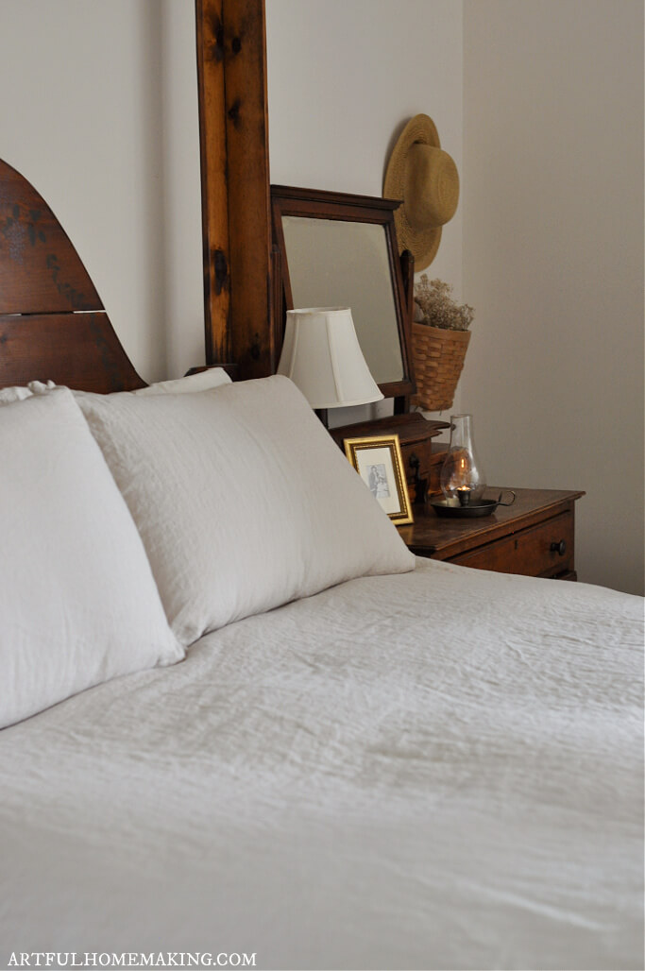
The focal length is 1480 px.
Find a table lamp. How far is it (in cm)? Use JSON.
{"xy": [327, 359], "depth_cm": 323.1}
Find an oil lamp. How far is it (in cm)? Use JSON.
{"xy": [462, 465], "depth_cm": 340.5}
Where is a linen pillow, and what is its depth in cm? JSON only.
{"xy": [239, 499], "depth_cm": 256.9}
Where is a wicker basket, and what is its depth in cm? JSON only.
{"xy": [437, 365], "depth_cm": 404.7}
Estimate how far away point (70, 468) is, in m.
2.370
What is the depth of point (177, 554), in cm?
247.3
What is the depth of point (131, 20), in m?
3.105
